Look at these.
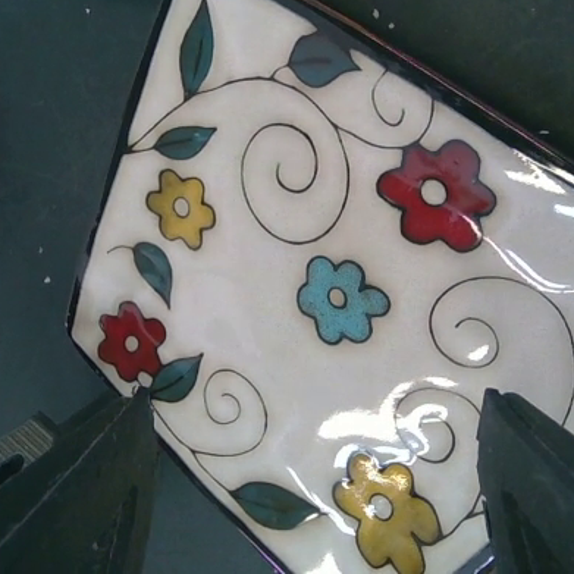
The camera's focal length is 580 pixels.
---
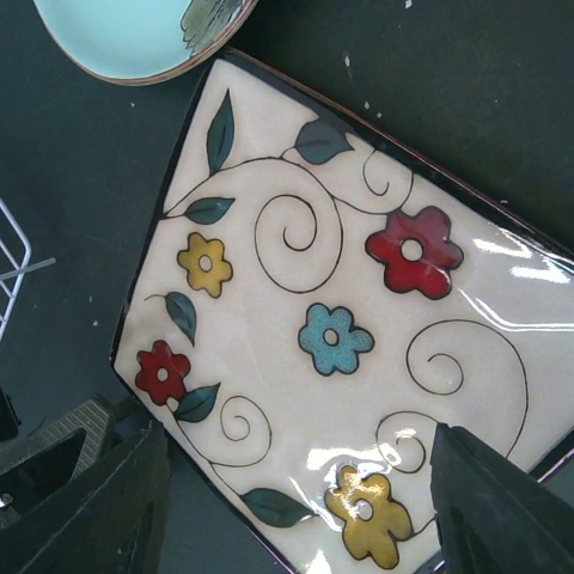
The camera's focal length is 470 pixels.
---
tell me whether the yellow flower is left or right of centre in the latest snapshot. right
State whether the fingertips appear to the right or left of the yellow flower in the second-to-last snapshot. left
